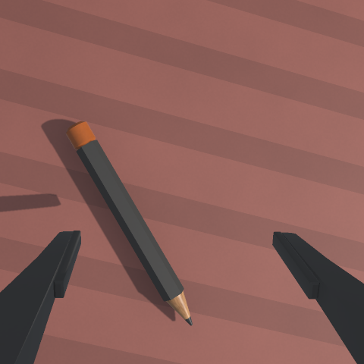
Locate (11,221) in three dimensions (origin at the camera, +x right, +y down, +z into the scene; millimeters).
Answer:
(-64, 15, 168)

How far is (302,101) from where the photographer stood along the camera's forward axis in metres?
0.196

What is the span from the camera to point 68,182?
0.173 meters

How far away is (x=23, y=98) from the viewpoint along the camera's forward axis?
0.172 m

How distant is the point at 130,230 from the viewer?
0.168m

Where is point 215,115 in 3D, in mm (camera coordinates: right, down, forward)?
(13, -27, 188)

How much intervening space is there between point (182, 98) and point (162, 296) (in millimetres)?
78

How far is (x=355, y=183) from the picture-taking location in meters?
0.198

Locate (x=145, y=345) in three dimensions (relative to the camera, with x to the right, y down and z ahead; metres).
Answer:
(-0.014, 0.062, 0.174)

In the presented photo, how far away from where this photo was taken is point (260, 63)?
0.635 ft

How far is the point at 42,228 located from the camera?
17.0 centimetres

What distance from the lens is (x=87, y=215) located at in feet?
0.570

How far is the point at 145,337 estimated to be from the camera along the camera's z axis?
0.175m

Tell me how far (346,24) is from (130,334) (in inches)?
6.17
